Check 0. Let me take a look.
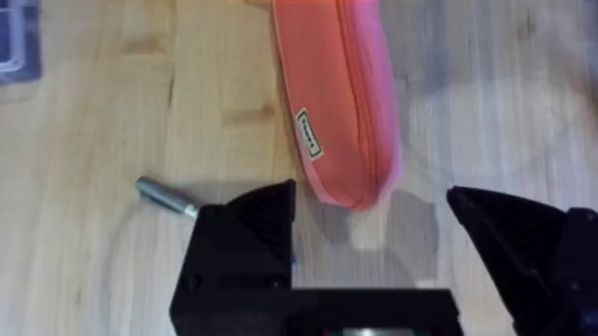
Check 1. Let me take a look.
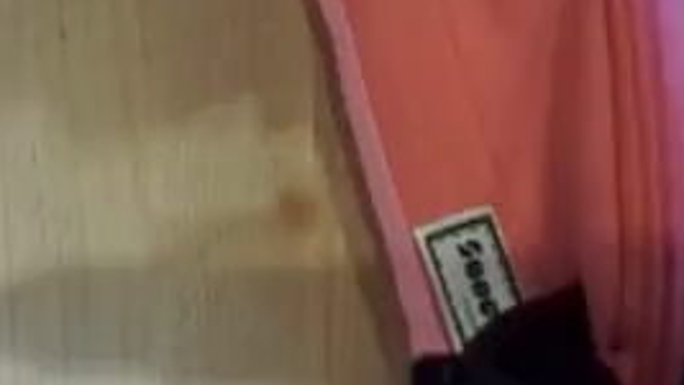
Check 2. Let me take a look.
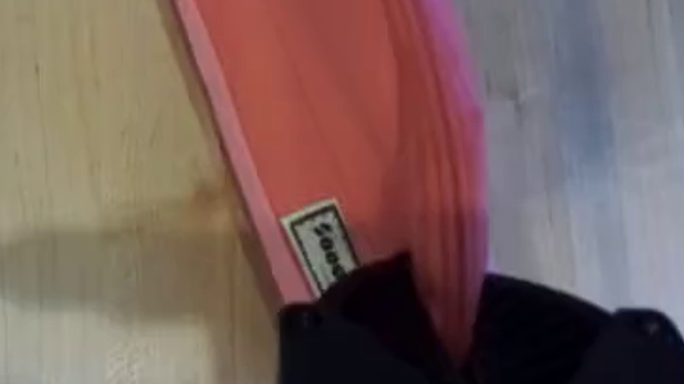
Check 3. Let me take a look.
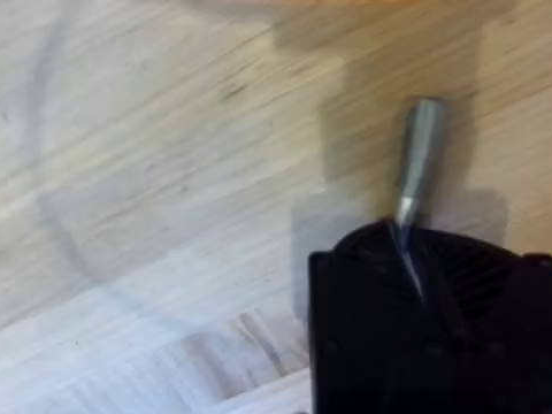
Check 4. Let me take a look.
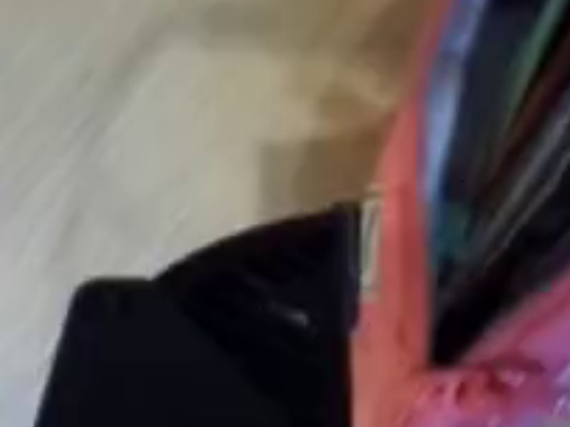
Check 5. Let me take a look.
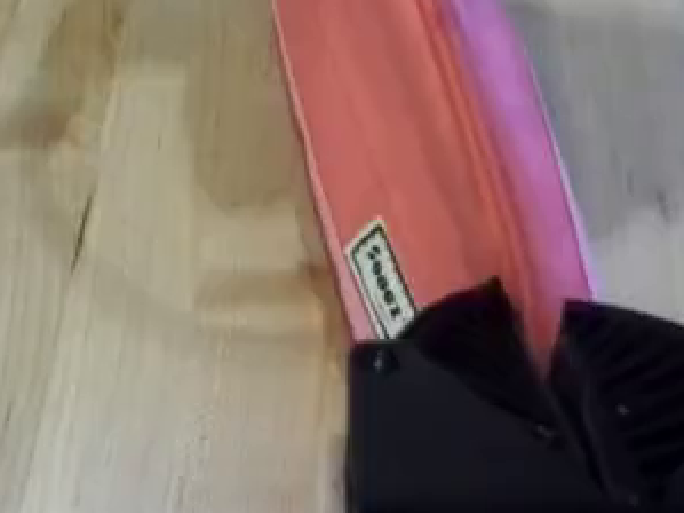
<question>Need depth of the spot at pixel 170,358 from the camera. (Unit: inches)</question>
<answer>around 11.1 inches</answer>
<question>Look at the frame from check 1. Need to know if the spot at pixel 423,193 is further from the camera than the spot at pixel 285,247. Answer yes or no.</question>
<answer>no</answer>
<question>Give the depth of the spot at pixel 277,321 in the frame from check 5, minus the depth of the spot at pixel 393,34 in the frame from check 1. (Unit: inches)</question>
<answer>3.0 inches</answer>
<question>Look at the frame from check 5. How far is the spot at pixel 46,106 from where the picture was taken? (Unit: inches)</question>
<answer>around 12.8 inches</answer>
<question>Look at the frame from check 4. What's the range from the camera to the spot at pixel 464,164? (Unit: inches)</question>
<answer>around 12.1 inches</answer>
